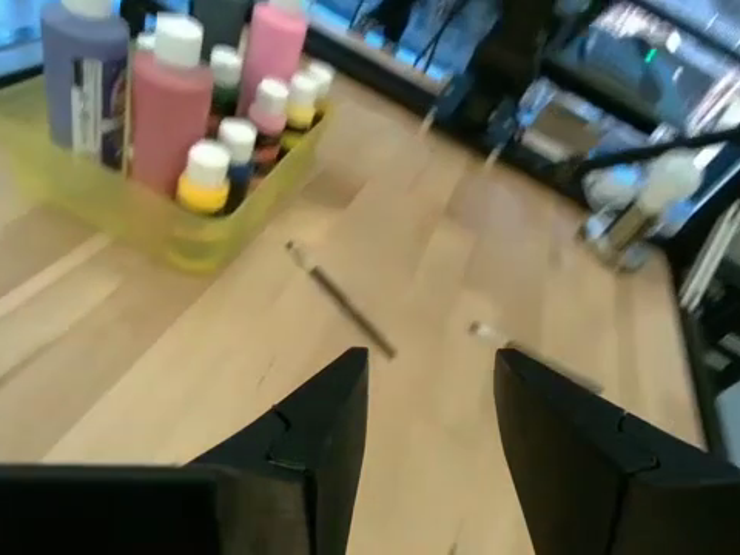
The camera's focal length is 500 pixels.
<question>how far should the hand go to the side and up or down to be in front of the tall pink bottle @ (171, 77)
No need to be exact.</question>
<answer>0.14 metres to the left, 0.07 metres up</answer>
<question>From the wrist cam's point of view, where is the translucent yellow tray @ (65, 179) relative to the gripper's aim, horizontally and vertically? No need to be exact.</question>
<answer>0.24 metres to the left, 0.00 metres up</answer>
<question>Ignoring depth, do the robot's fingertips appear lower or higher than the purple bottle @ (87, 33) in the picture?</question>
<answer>lower</answer>
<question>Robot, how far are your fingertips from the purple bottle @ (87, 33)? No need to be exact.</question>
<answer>approx. 0.33 metres</answer>
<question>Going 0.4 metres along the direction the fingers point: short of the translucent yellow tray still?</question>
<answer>no</answer>
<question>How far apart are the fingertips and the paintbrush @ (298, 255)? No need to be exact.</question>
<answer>approx. 0.35 metres</answer>
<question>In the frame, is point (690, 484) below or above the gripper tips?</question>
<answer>below</answer>
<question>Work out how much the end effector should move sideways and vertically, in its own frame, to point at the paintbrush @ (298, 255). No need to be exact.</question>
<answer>0.09 metres to the left, 0.07 metres down</answer>
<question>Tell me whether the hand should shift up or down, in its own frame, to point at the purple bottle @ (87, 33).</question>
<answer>up</answer>
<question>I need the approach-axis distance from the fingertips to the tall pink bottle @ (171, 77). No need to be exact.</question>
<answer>approx. 0.24 metres</answer>
